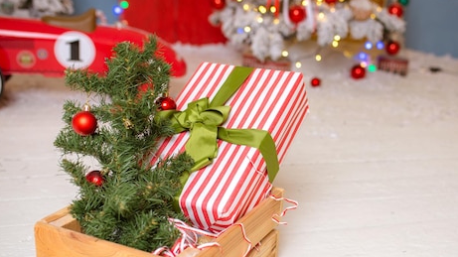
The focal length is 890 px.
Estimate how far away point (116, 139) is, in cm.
152.1
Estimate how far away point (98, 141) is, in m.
1.520
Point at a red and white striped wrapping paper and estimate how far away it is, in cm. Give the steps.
Location: (231, 160)
Opposite edges: (198, 227), (271, 70)
Size in pixels = √((271 - 198)² + (227 - 70)²) = 173 px
Real size ≈ 32.1 cm
Distance from the camera = focal length × real size / size in pixels = 890 × 32.1 / 173 = 165.1 cm
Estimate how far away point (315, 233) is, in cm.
190.6
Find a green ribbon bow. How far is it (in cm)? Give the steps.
Location: (214, 131)
Opposite edges: (159, 111), (276, 150)
Size in pixels = √((276 - 159)² + (150 - 111)²) = 123 px
Real size ≈ 22.5 cm
Distance from the camera = focal length × real size / size in pixels = 890 × 22.5 / 123 = 162.8 cm
